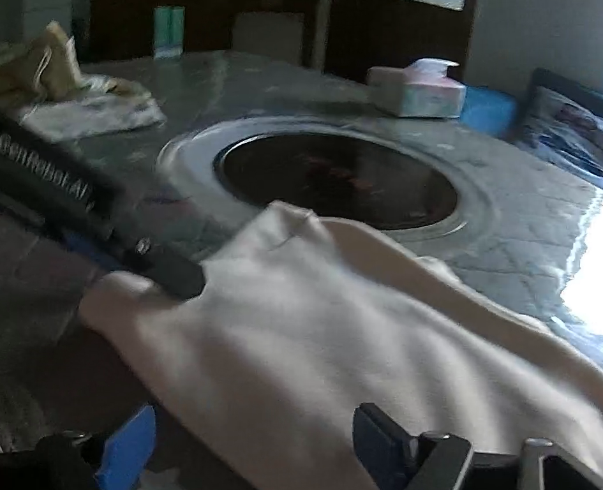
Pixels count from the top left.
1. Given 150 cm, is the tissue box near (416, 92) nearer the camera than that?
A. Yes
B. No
A. Yes
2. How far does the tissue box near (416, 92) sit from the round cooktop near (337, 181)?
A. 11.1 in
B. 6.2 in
A. 11.1 in
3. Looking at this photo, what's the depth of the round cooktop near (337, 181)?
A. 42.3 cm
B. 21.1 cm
A. 42.3 cm
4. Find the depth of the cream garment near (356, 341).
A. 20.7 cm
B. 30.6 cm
A. 20.7 cm
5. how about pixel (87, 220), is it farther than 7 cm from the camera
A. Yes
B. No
A. Yes
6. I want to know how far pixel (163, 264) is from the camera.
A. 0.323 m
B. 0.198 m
B. 0.198 m
